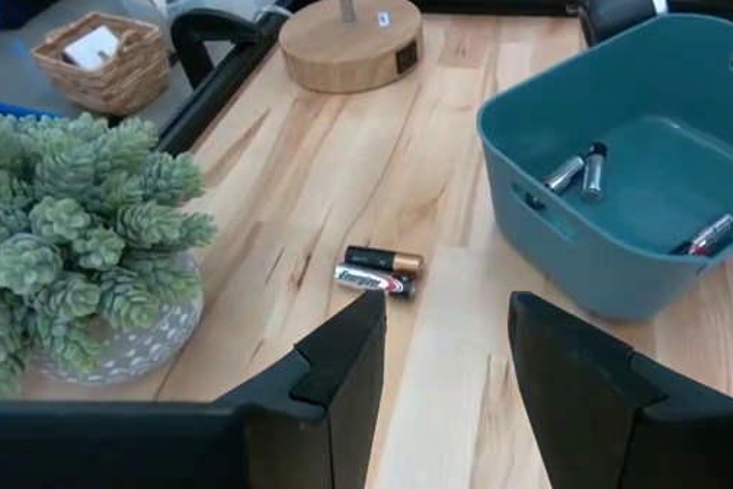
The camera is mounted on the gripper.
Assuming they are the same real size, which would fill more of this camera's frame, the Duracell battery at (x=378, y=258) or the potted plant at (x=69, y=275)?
the potted plant
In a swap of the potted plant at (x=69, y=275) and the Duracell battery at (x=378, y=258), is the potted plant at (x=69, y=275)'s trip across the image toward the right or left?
right
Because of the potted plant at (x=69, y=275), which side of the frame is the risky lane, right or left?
left
